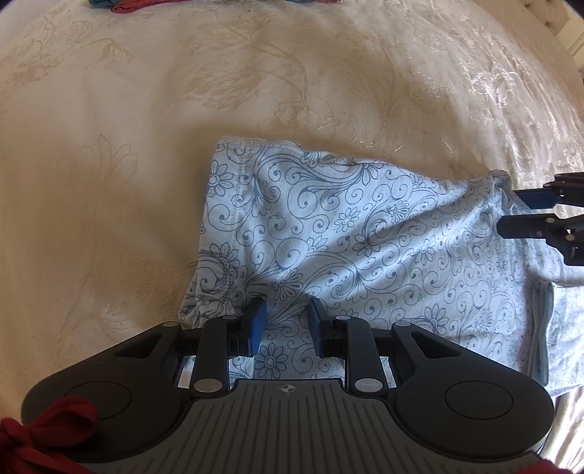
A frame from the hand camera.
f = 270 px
In the real scene, the cream bedspread at x=255, y=91 and the pants at x=365, y=248 are separated by 13.4 cm, point to point.
The 3D distance between the spot at x=124, y=422 and the spot at x=150, y=70 comes to 23.5 cm.
From the viewpoint of this photo, the pants at x=365, y=248 is 15.1 cm away.
In camera coordinates, the cream bedspread at x=255, y=91 has a depth of 17.5 cm.
The distance from the spot at x=384, y=118 to the spot at x=258, y=248 is 14.0 cm.
The distance of the spot at x=271, y=49 from the spot at x=285, y=153 is about 13.2 cm.
The range from the camera to the spot at x=150, y=70 is 17.0 cm.
Between the spot at x=124, y=422 and the spot at x=258, y=248, the nearer to the camera turns out to be the spot at x=124, y=422.
